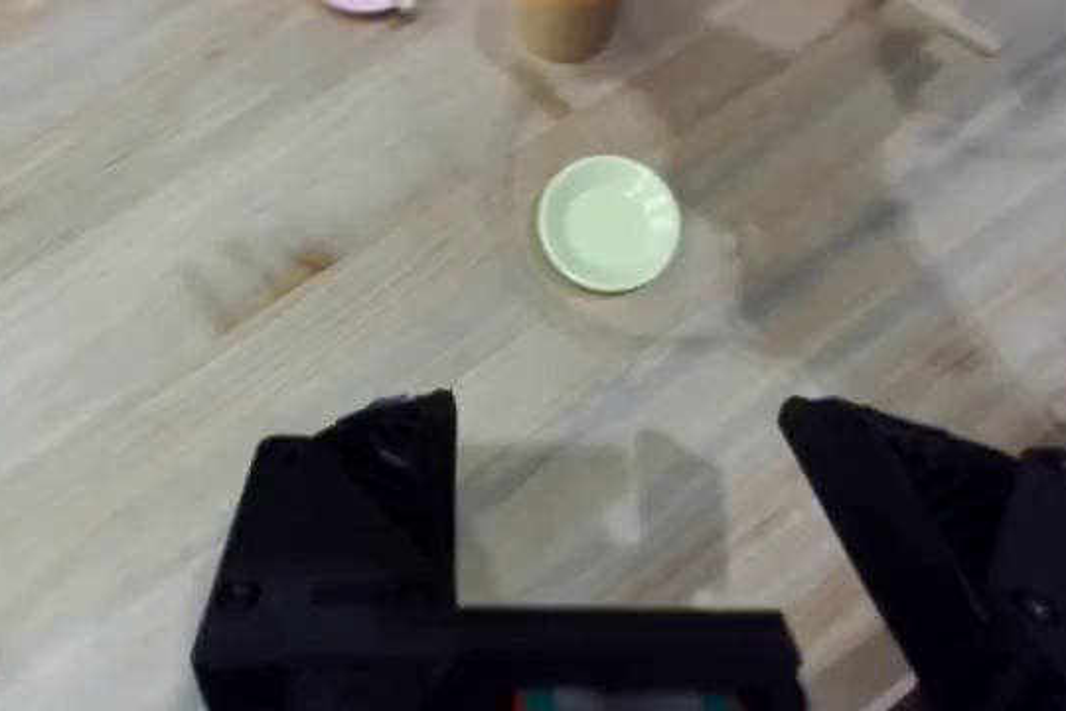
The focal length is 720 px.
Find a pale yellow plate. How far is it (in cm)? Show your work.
Position in the image: (610, 218)
Endpoints: (537, 224), (680, 224)
Size in pixels = 680 − 537 = 143 px
True size ≈ 8.0 cm
Depth = focal length × true size / size in pixels = 720 × 8.0 / 143 = 40.3 cm
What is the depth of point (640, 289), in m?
0.405
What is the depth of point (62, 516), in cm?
36.9
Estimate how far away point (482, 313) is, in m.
0.399
